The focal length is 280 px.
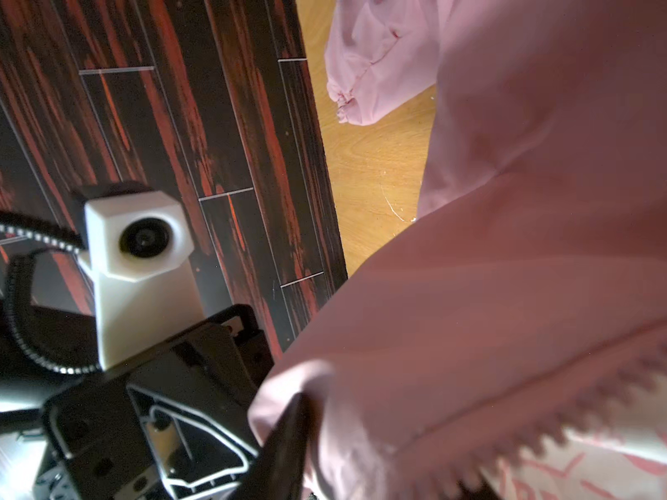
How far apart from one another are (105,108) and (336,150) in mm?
412

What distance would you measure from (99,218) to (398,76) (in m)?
0.272

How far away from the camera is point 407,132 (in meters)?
0.305

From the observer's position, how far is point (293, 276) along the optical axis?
70.3 cm

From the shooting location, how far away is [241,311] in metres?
0.196

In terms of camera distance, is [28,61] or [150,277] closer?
[150,277]

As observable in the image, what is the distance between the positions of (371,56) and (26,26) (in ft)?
1.877

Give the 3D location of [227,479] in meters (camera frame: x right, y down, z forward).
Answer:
(-0.044, 0.091, 0.123)

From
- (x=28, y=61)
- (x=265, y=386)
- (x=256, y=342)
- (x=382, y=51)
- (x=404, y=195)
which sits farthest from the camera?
(x=28, y=61)

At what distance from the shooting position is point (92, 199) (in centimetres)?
12.2

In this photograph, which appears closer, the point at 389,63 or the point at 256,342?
the point at 256,342

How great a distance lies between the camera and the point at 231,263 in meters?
0.650

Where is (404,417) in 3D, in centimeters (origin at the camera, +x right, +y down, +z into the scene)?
(1.6, 3.5, 6.1)

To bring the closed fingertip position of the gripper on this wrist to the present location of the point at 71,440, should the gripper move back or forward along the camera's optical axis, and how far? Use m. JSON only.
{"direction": "forward", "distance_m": 0.025}

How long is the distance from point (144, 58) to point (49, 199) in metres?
0.284

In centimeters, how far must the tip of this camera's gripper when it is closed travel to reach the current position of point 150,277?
10.8

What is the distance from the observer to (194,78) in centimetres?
56.0

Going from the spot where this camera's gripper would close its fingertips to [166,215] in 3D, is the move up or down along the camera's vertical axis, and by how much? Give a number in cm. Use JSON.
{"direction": "up", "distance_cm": 6.5}

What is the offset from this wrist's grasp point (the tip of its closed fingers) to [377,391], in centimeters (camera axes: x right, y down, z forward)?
(0.4, -1.7, -2.5)

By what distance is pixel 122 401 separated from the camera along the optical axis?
0.426 ft

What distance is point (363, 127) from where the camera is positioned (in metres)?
0.398

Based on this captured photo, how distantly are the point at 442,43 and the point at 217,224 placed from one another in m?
0.558

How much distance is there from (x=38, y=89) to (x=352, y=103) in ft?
1.731

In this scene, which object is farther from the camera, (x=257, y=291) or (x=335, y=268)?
(x=335, y=268)

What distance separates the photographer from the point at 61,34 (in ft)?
1.624

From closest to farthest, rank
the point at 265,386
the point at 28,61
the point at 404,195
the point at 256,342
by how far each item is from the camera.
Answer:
the point at 265,386 → the point at 256,342 → the point at 404,195 → the point at 28,61

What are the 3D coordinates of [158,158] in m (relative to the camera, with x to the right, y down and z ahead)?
(-0.333, -0.166, 0.568)
